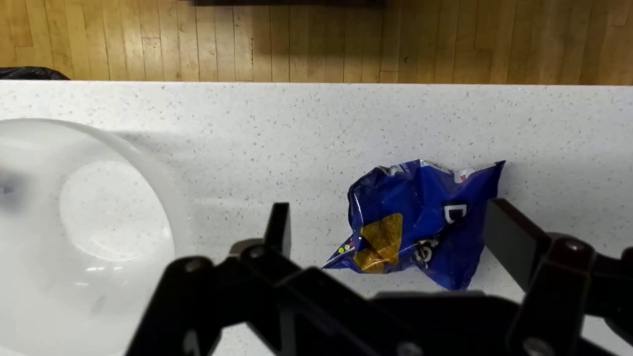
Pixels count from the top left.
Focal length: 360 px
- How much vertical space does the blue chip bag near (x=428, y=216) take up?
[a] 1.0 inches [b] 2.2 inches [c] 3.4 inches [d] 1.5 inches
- [b]
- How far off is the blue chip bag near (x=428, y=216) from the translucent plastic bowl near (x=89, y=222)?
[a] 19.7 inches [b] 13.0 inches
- [b]
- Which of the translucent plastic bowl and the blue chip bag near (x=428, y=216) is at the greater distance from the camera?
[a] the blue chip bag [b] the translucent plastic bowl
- [b]
